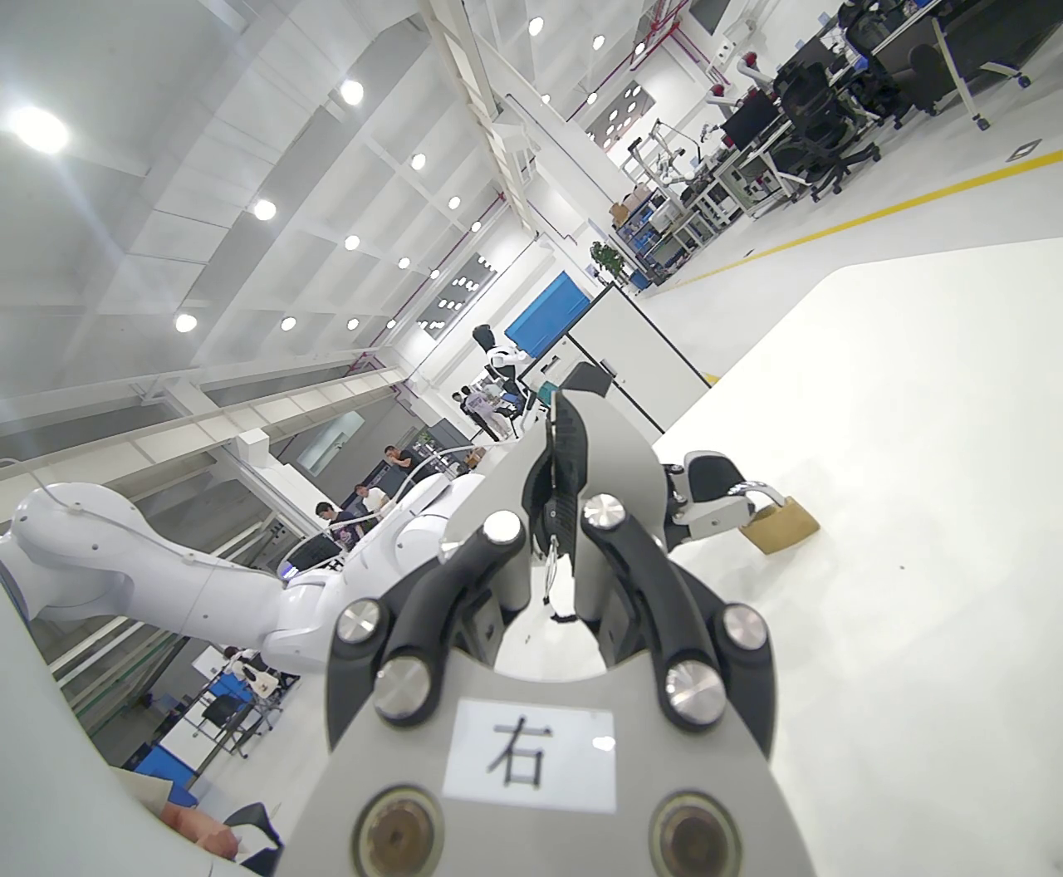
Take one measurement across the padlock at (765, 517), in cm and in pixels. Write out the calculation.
True size ≈ 4.1 cm
Endpoints: (747, 536), (787, 497)
Apparent size = sqrt((787 - 747)^2 + (536 - 497)^2) = 56 px
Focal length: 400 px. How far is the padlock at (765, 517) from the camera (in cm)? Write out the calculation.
Distance = focal length * true size / apparent size = 400 * 4.1 / 56 = 29.3 cm
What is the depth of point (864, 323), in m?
0.40
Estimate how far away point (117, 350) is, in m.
3.17
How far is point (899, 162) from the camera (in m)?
2.52
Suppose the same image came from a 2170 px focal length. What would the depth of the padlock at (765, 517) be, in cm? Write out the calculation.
Distance = focal length * true size / apparent size = 2170 * 4.1 / 56 = 158.9 cm
